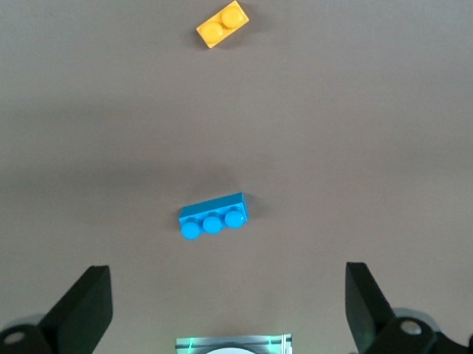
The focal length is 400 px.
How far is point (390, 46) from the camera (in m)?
0.556
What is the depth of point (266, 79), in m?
0.559
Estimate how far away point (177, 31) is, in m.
0.537
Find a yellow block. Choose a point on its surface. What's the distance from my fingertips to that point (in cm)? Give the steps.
Where the fingertips would meet: pixel (230, 271), depth ~ 16.4 cm
Yellow block: pixel (230, 19), depth ~ 48.7 cm
Ahead = object depth - fingertip depth = 48.7 - 16.4 = 32.3 cm
Right of the fingertips ~ -2.1 cm
Down from the fingertips ~ -18.8 cm
Straight-line distance = sqrt(ahead**2 + right**2 + down**2) = sqrt(32.3**2 + (-2.1)**2 + (-18.8)**2) = 37.4 cm
